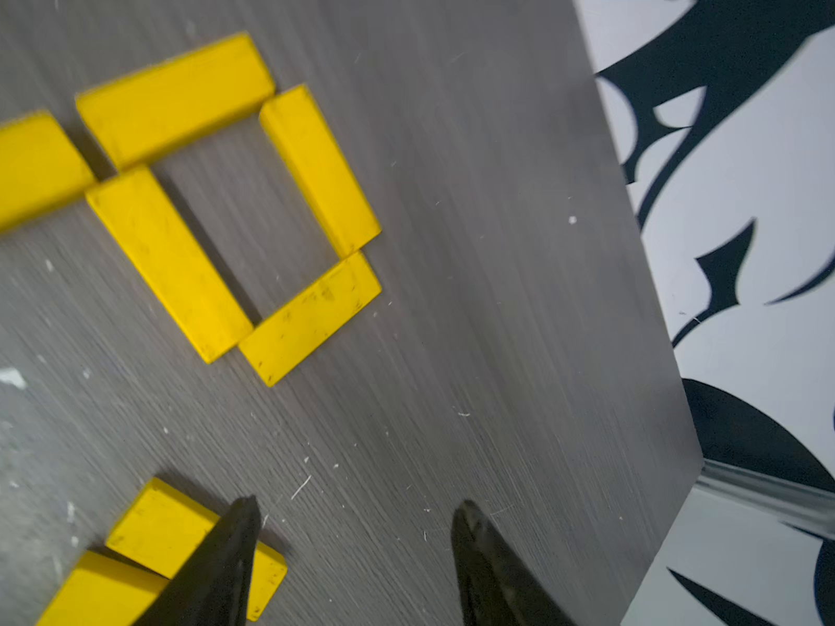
Is the yellow bar at pixel (156, 109) located on the left relative to the gripper in this image? Yes or no?
yes
Compute the distance along the gripper's forward axis from the finger tips to the yellow building block at pixel (291, 118).
161mm
How far in front of the tool tip does the yellow bar at pixel (156, 109) sit along the gripper's pointing direction, ignoring sideways offset?
131mm
what in-plane offset gets the end effector aligned with the yellow building block at pixel (291, 118) in the wrist cam view
47mm left and 92mm up
Which way in the onboard image, up or down, gets the tool pointing at the yellow bar at pixel (156, 109)?
up
